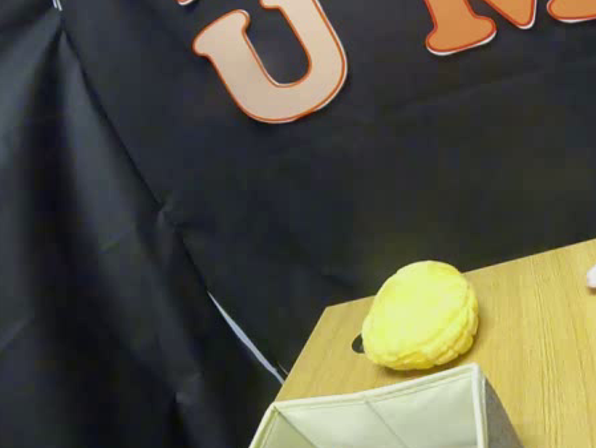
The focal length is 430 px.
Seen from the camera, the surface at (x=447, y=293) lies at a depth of 47.6 centimetres.
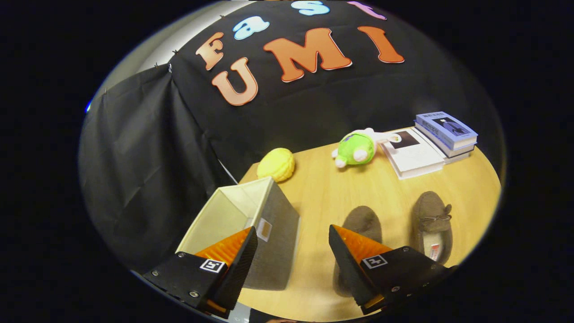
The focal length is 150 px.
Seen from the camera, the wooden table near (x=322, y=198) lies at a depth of 39.9 centimetres.
